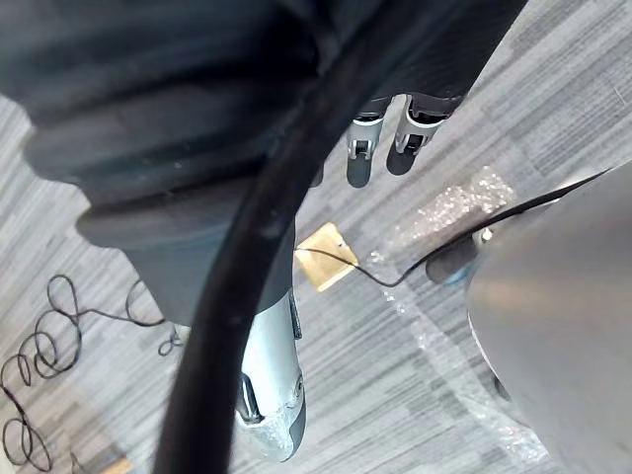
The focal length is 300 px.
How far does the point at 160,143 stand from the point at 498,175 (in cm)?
64.3

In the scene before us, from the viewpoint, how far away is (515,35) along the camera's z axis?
54.5cm

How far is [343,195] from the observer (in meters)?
0.652

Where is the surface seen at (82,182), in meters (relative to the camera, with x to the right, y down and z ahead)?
(-0.048, -0.014, 0.063)

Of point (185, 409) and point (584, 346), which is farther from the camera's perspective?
point (584, 346)

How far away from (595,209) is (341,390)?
1.939 ft

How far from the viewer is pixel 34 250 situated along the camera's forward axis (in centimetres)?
100.3

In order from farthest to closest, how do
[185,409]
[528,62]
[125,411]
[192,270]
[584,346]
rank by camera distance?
[125,411] > [528,62] > [584,346] > [192,270] > [185,409]

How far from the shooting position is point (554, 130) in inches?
20.94

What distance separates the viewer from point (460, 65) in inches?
3.08

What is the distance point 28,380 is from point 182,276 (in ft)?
4.575

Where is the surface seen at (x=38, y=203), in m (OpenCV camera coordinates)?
(-0.914, -0.152, 1.002)

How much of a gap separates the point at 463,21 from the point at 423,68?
0.014 meters

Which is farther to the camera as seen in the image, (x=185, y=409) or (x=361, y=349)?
(x=361, y=349)

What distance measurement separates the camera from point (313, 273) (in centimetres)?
67.1

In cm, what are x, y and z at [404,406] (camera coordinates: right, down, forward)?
(19.3, 31.8, 60.5)

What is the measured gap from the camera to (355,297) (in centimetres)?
64.6

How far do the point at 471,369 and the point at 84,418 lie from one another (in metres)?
1.089

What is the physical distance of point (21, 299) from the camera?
1.025 m

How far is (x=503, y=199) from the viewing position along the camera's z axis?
55.9 centimetres

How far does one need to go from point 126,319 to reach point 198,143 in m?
0.960

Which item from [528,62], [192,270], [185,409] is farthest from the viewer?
[528,62]

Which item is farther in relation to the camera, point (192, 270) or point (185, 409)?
point (192, 270)
